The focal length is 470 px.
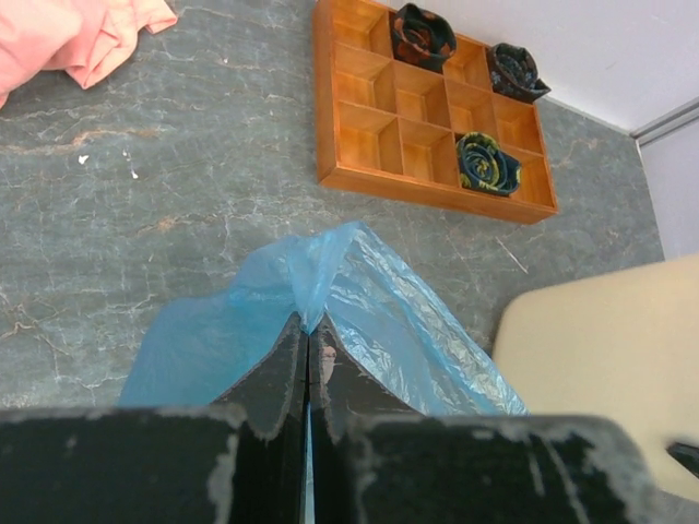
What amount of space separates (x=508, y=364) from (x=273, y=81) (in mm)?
431

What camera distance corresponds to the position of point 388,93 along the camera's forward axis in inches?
24.04

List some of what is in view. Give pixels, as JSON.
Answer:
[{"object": "bag", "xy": [369, 295]}]

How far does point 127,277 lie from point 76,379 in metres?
0.095

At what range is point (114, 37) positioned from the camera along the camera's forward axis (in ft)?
1.473

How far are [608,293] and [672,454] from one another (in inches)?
5.92

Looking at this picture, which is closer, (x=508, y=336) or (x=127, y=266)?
(x=127, y=266)

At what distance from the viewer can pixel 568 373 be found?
47.2cm

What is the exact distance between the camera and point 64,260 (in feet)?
1.283

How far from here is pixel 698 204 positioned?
86.3 centimetres

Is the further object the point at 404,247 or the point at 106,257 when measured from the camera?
the point at 404,247

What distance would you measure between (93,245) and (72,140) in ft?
0.347

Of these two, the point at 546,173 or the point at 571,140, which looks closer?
the point at 546,173

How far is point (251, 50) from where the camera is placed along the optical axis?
0.557 meters

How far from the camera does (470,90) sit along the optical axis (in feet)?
2.202

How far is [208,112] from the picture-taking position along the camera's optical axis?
0.503m

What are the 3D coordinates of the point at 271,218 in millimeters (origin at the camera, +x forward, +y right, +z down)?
(502, -85, -46)

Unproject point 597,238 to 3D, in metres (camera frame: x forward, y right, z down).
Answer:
(0.779, 0.394, -0.037)
